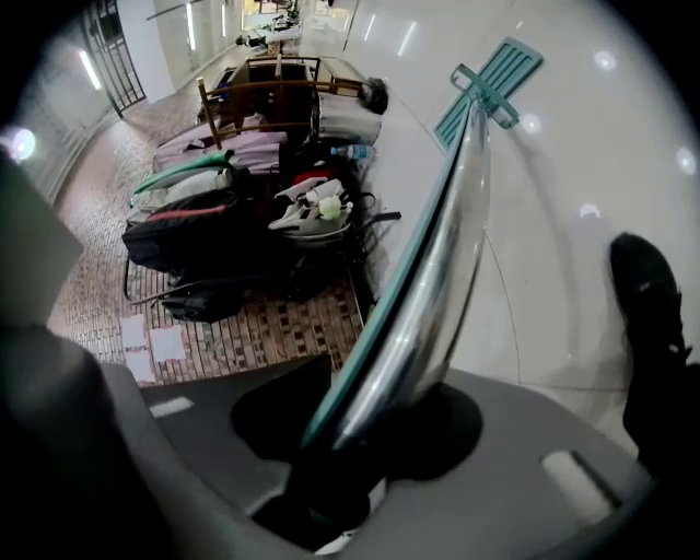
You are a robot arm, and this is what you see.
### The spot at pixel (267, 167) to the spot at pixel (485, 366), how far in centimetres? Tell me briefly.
approx 149.0 centimetres

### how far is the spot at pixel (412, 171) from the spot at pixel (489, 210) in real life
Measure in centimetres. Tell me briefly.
Approximately 31.7 centimetres.

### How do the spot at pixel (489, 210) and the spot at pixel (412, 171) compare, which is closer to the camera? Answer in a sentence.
The spot at pixel (489, 210) is closer to the camera.

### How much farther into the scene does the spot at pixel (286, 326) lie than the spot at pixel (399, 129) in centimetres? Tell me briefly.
Roughly 38.8 centimetres farther from the camera.

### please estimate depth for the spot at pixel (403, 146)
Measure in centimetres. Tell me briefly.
Maybe 51.9 centimetres.

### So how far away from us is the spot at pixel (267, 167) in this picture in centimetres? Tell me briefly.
Maybe 92.5 centimetres.

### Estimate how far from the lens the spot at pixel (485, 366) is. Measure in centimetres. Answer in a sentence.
That's 36.6 centimetres.

